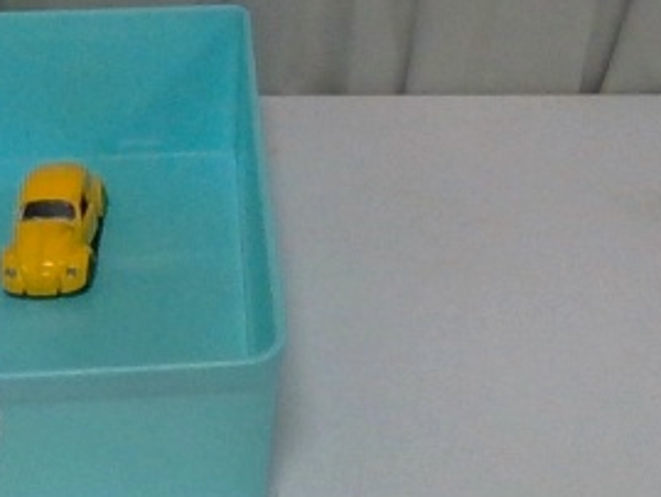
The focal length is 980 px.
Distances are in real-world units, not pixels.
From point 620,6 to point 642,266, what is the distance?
0.196 m

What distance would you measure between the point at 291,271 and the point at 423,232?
8.8 centimetres

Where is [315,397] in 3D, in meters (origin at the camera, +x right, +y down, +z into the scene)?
(-0.007, 0.068, 0.464)

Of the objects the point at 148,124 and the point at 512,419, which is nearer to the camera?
the point at 512,419

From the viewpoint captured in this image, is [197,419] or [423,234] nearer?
[197,419]

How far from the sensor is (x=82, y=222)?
1.657 feet

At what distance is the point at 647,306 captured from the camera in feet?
1.743

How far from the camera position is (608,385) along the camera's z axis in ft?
1.581

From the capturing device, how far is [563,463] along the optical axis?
0.439m

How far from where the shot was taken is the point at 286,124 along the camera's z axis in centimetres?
69.1

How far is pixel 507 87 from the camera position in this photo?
67.4cm

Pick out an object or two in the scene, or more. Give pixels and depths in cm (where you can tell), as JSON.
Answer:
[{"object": "turquoise bin", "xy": [141, 429]}, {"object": "yellow beetle toy", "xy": [52, 232], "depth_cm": 49.2}]

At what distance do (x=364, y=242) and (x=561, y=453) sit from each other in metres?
0.177

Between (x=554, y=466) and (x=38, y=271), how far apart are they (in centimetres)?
25.9

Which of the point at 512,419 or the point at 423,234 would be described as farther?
the point at 423,234

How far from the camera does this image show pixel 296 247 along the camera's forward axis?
563mm

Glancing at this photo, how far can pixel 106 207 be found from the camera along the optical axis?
563 mm

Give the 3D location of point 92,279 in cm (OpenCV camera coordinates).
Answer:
(-12.6, 1.6, 51.5)
